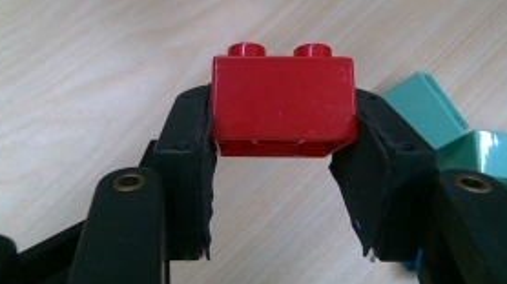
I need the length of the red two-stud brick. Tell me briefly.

It measures roughly 3.4 centimeters.

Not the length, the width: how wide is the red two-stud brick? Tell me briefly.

Around 2.4 centimeters, I'd say.

